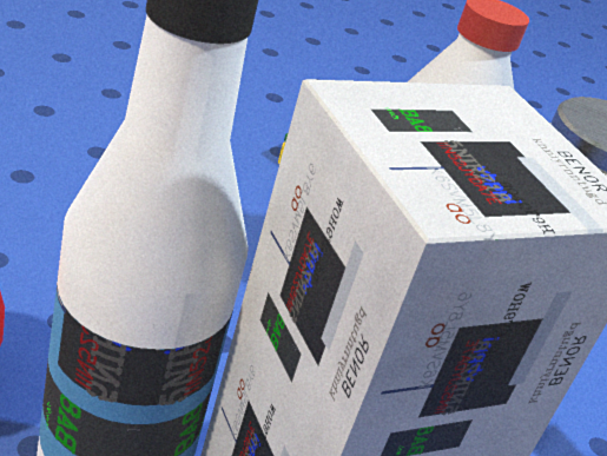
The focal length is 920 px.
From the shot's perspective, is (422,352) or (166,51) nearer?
(422,352)

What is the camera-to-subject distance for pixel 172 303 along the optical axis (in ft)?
0.913

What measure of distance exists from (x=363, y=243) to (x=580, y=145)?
330mm

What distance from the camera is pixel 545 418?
0.269 meters

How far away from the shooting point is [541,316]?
0.234 meters

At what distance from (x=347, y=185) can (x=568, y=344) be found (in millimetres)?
76

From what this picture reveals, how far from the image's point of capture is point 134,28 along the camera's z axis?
29.01 inches

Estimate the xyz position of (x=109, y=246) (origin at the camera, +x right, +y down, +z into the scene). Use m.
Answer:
(-0.058, 0.006, 0.272)

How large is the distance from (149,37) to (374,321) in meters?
0.100

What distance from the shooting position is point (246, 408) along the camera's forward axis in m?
0.295

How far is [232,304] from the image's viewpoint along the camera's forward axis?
0.304m

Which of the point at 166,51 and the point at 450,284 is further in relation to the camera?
the point at 166,51

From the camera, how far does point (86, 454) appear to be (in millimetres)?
318

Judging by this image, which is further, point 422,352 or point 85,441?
point 85,441

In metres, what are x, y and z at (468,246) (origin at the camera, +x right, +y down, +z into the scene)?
(0.037, 0.004, 0.206)

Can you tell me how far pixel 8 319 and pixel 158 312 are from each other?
19.2 centimetres

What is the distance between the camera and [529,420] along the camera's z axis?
26.6 cm
